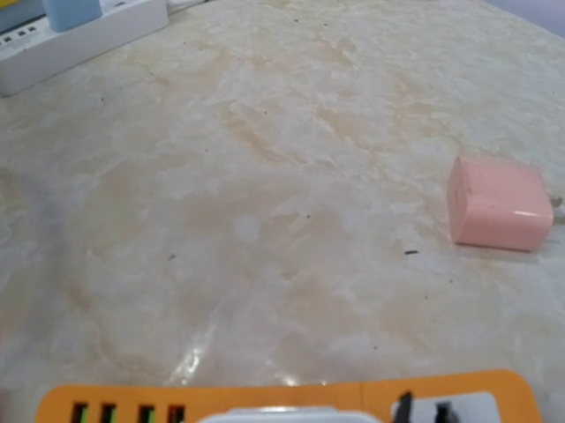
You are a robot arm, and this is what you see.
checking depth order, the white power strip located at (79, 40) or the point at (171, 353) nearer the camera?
point at (171, 353)
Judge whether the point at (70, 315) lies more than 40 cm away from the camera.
No.
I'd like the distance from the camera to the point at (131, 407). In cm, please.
13
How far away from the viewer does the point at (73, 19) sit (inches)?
13
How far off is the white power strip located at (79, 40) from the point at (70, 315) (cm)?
24
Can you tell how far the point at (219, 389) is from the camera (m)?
0.13
